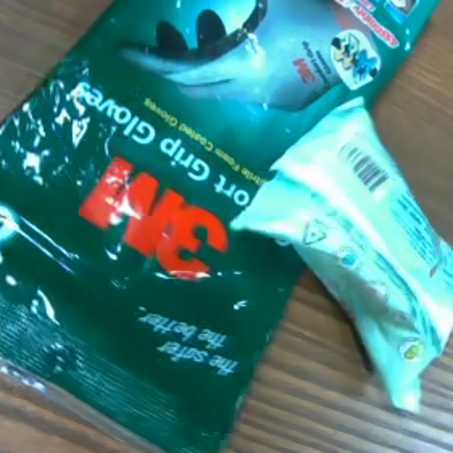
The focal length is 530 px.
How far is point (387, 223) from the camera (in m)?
0.22
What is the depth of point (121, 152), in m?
0.21
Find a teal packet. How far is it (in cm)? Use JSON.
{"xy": [71, 263], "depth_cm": 20.2}
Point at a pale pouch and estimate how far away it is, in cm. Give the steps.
Location: (336, 207)
Edge pixels: (286, 151), (450, 331)
Span in pixels = √((450 − 286)² + (331 − 151)²) = 244 px
Real span ≈ 10.8 cm
Depth = focal length × real span ÷ span in pixels = 530 × 10.8 ÷ 244 = 23.5 cm
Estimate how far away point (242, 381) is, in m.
0.22
